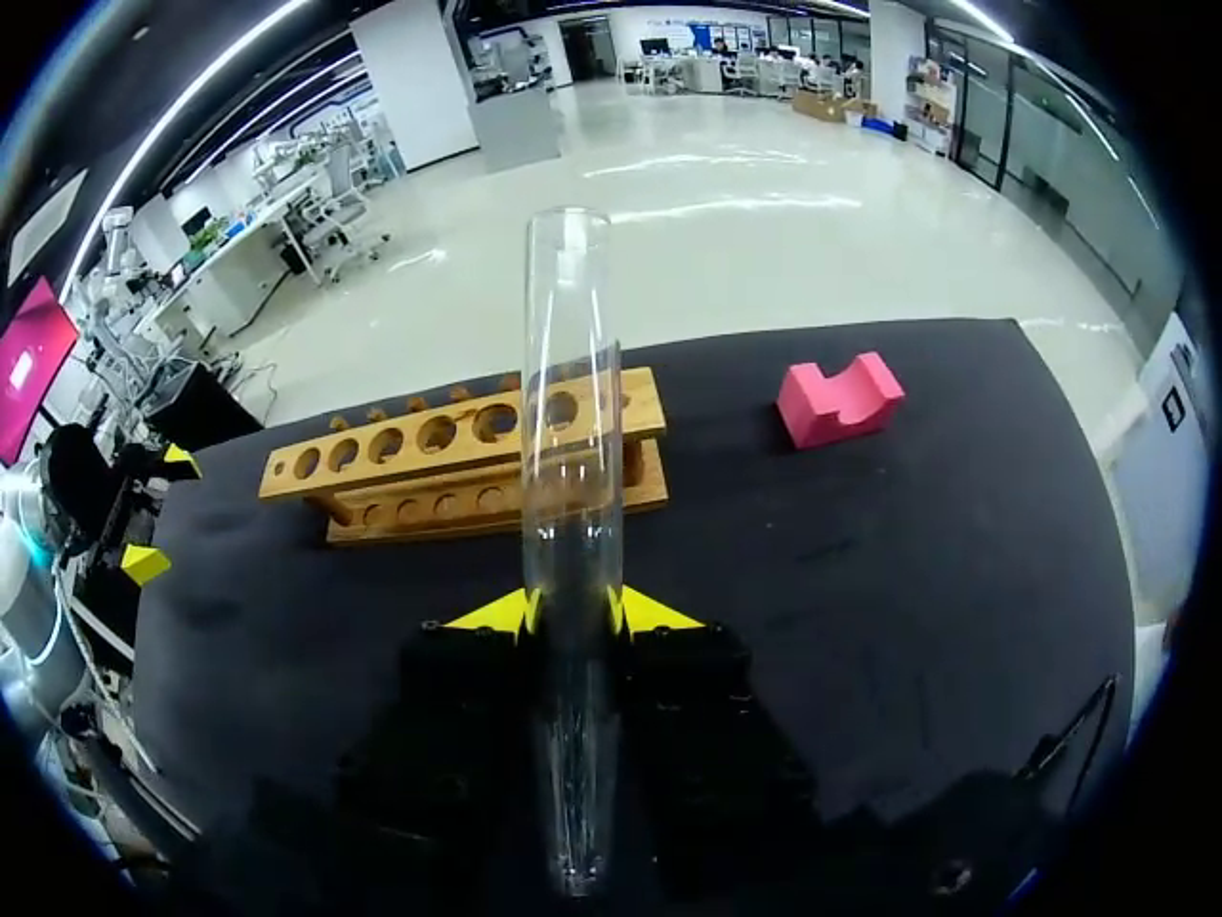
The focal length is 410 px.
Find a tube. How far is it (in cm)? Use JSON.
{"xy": [569, 381], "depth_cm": 9.8}
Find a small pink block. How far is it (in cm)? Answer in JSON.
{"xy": [825, 409], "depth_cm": 20.9}
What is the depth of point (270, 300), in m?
2.598
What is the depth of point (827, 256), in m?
1.663
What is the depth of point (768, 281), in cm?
159.8
